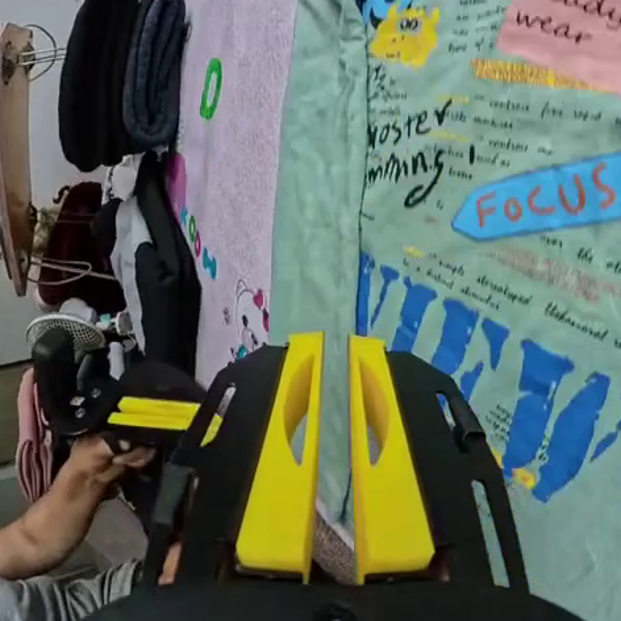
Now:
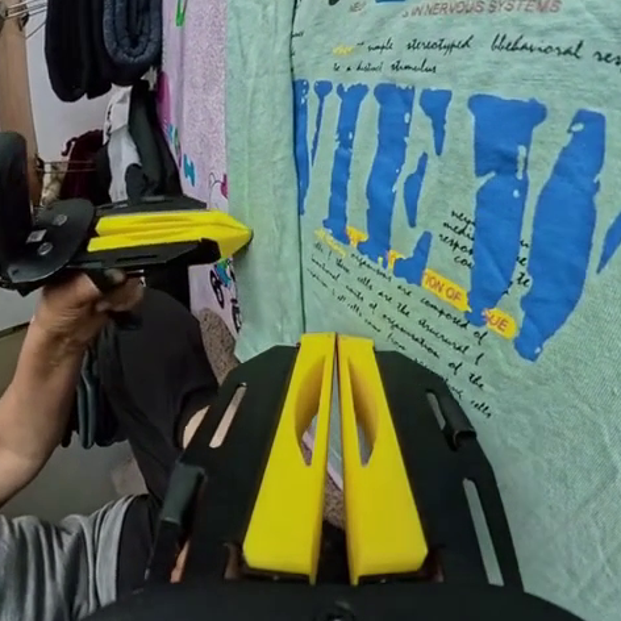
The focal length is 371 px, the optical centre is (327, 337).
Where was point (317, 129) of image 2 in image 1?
[380, 302]
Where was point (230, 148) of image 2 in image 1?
[278, 276]
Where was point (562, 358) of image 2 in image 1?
[562, 504]
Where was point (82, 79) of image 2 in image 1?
[97, 149]
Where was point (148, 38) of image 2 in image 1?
[164, 117]
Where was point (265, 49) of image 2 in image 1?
[325, 204]
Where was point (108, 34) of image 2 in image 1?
[127, 109]
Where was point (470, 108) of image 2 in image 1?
[522, 347]
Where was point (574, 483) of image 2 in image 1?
[565, 570]
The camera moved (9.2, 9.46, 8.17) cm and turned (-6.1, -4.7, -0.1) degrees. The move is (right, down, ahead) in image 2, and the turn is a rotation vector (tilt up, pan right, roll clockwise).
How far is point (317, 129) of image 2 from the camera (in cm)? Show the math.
In image 1: (380, 302)
Lens distortion: too large to triangulate
Depth ≈ 26.9 cm
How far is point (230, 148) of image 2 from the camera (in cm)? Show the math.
In image 1: (278, 276)
Lens distortion: too large to triangulate
Depth ≈ 41.7 cm
